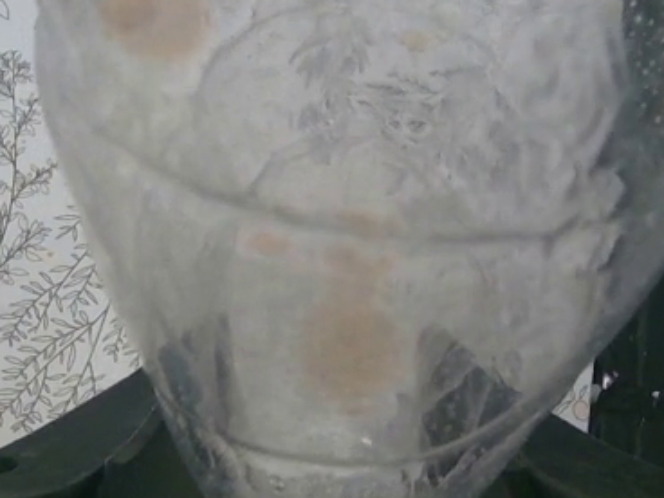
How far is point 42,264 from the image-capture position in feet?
0.851

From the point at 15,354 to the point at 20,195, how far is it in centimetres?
6.1

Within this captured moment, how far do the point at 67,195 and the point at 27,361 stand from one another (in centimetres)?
6.6

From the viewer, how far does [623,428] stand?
301mm

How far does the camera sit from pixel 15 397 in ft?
0.787

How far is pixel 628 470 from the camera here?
7.9cm

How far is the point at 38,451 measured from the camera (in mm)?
80

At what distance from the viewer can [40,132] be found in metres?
0.278

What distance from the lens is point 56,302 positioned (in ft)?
0.839

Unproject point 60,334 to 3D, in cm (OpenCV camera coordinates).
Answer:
(-9.7, 3.1, 25.2)

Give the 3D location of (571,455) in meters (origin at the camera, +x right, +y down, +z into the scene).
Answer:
(0.027, 0.023, 0.079)

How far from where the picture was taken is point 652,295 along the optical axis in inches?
13.09

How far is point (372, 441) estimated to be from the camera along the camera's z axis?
61 mm

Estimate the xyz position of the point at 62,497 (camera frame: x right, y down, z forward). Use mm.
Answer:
(-23, 21, 60)
